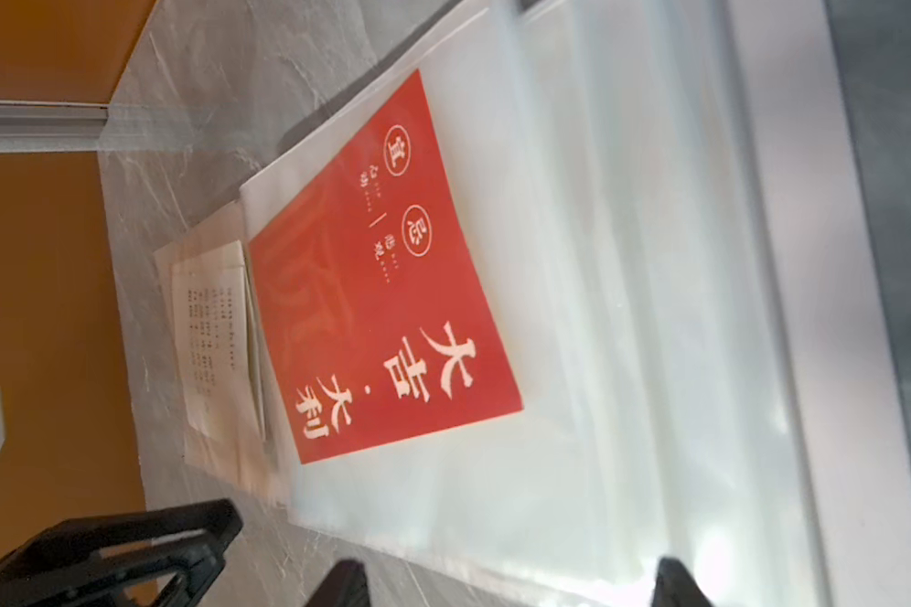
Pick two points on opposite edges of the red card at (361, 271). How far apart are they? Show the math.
True size ≈ 9.3 cm
Endpoints: (328, 164), (413, 436)
Apparent size = √((413 - 328)² + (436 - 164)²) = 285 px
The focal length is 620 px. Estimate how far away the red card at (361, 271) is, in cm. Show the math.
Depth = focal length × true size / apparent size = 620 × 9.3 / 285 = 20.2 cm
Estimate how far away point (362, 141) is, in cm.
20.3
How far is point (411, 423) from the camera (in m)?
0.201
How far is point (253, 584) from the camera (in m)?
0.403
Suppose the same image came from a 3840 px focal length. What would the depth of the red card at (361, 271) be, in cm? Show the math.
Depth = focal length × true size / apparent size = 3840 × 9.3 / 285 = 125.3 cm
